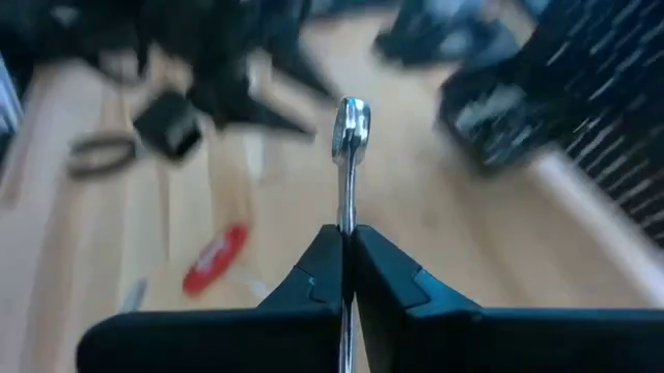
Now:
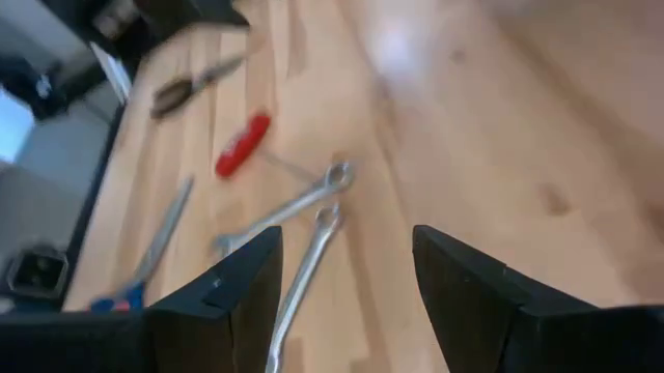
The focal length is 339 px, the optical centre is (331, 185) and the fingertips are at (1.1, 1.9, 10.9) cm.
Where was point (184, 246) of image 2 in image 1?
out of view
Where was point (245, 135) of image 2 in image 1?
[223, 250]
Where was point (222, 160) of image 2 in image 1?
[193, 274]
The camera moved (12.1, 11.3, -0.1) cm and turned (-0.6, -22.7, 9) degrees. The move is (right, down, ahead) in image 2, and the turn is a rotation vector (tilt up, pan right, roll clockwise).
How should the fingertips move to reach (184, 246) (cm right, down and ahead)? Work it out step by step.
Same point in image 1: out of view, so can't triangulate
Estimated depth ≈ 30.9 cm
Right of the camera = (x - centre x) · depth / focal length = (184 - 331) · 30.9 / 339 = -13.4 cm
Down from the camera = (y - centre y) · depth / focal length = (246 - 185) · 30.9 / 339 = 5.6 cm
Offset = (right, down, depth) - fingertips = (-13.4, 5.6, 30.9) - (1.1, 1.9, 10.9) = (-14.5, 3.7, 20.0) cm
Between the fingers? no
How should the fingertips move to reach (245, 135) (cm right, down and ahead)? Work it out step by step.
Same point in image 1: (223, 250)
Lens distortion: small
Corrected for the turn = (223, 250) rotated by (0.6, 22.7, -9) degrees = (371, 249)
Disparity in x = 371 - 245 = 126 px
Pixels from centre = 371 - 331 = 40 px
Depth = (focal length · move right - pixels from centre · move ahead) / disparity = (339 · 12.1 - 40 · (-0.1)) / 126 = (4101.9 - (-4)) / 126 = 4105.9 / 126 = 32.6 cm
Right of the camera = (x - centre x) · depth / focal length = (245 - 331) · 32.6 / 339 = -8.3 cm
Down from the camera = (y - centre y) · depth / focal length = (135 - 185) · 32.6 / 339 = -4.8 cm
Offset = (right, down, depth) - fingertips = (-8.3, -4.8, 32.6) - (1.1, 1.9, 10.9) = (-9.4, -6.7, 21.7) cm
Between the fingers? no
